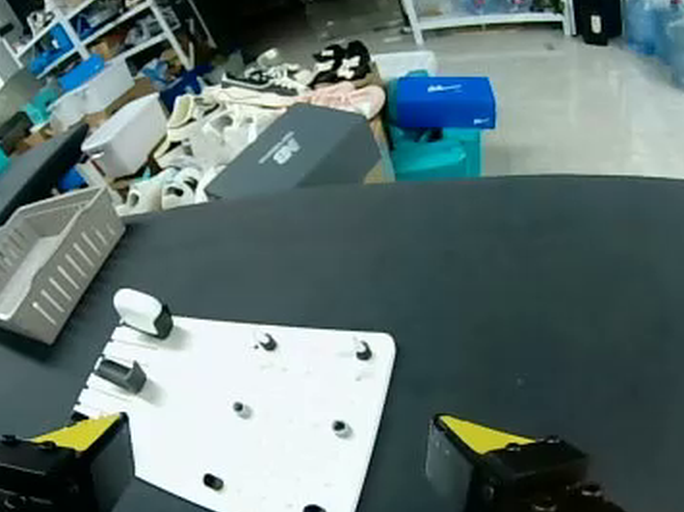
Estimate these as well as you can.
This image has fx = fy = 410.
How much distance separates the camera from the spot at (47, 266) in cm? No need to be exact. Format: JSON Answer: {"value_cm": 41}
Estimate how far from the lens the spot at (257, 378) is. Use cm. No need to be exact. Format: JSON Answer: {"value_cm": 30}
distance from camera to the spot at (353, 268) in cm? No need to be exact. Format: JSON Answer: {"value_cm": 37}
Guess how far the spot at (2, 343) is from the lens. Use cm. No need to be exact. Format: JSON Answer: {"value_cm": 46}
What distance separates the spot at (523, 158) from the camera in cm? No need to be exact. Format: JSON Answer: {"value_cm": 157}
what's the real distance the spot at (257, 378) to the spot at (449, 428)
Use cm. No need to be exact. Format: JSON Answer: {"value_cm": 23}
